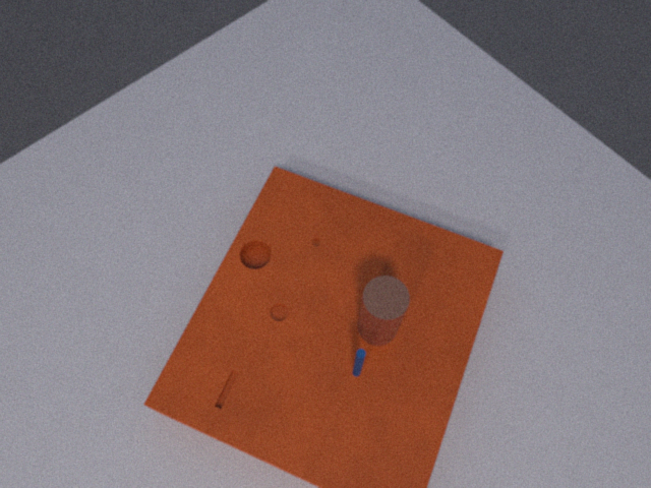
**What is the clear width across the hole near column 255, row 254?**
roughly 2.5cm

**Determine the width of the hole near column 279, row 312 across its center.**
roughly 1.4cm

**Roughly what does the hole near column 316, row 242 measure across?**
roughly 0.7cm

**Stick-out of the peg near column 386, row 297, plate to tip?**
roughly 6.5cm

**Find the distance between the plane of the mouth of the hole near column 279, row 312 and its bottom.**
roughly 0.4cm

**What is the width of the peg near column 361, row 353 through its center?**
roughly 0.6cm

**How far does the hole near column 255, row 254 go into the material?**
roughly 1.3cm

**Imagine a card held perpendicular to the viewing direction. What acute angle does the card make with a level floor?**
roughly 25 deg

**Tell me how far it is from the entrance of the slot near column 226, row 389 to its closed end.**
roughly 0.5cm

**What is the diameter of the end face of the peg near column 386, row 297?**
roughly 3.0cm

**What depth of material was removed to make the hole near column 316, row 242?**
roughly 0.3cm

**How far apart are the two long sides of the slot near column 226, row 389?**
roughly 0.5cm

